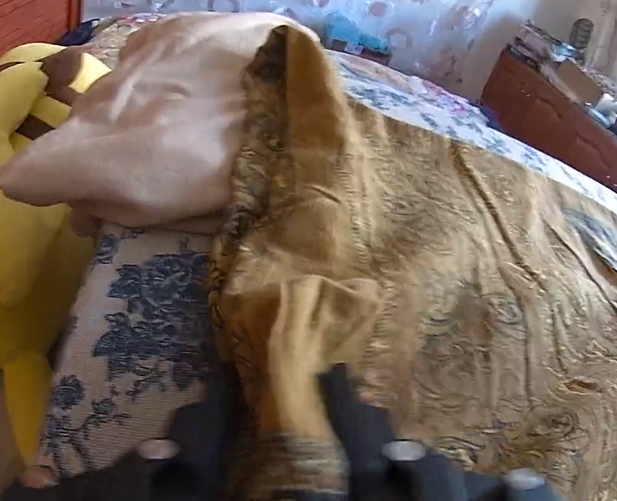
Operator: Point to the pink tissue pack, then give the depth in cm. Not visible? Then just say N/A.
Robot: N/A
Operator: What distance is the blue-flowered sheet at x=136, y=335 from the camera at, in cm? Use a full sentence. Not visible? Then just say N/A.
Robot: The distance between the lens and the blue-flowered sheet at x=136, y=335 is 12.1 cm.
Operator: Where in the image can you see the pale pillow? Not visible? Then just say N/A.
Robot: x=162, y=122
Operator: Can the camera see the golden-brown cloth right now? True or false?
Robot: True.
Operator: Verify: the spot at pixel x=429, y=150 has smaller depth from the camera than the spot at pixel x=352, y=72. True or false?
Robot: True.
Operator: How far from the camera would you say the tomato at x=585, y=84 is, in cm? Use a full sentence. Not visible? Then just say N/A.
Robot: N/A
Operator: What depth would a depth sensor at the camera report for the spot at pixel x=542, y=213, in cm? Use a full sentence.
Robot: The z-distance from the camera to the spot at pixel x=542, y=213 is 26.4 cm.
